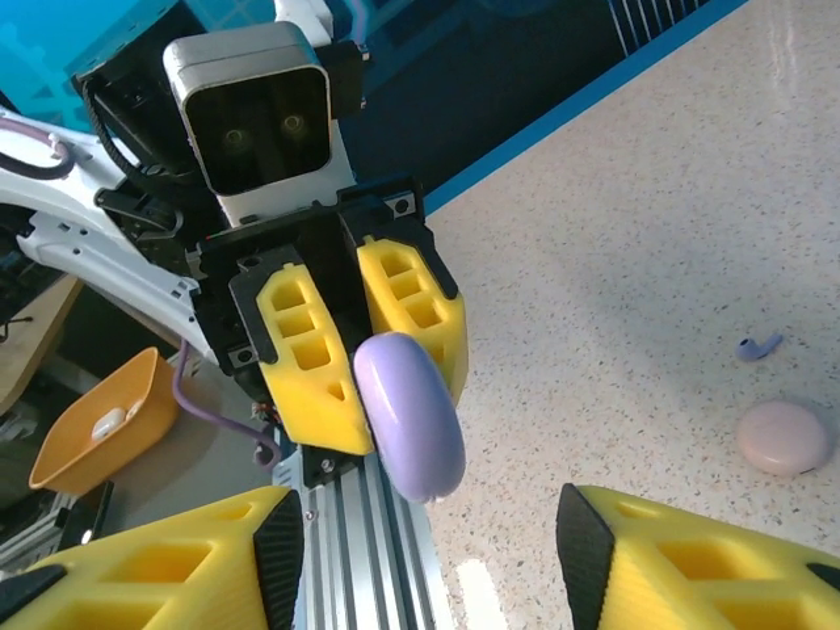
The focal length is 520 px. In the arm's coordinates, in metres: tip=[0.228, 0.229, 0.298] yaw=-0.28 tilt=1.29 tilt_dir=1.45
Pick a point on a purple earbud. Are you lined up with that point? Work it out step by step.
Purple earbud: at (759, 347)
Going straight down, the gripper lands: below the picture
Offset right in the picture: about 0.117 m
Offset up in the picture: about 0.209 m
Picture right, in the arm's axes = (cos(yaw), sin(yaw)) = (cos(-0.28), sin(-0.28)) = (0.961, -0.276)
Picture up, in the arm's axes = (-sin(yaw), cos(yaw)) = (0.276, 0.961)
Move = offset right * picture right + offset up * picture up = 0.117 * (0.961, -0.276) + 0.209 * (0.276, 0.961) = (0.170, 0.169) m
New position = tip + move = (0.228, 0.229) + (0.170, 0.169) = (0.398, 0.398) m
Length of the move = sqrt(0.170^2 + 0.169^2) = 0.240 m
Lined up (within 0.02 m)? 0.240 >= 0.02, so no
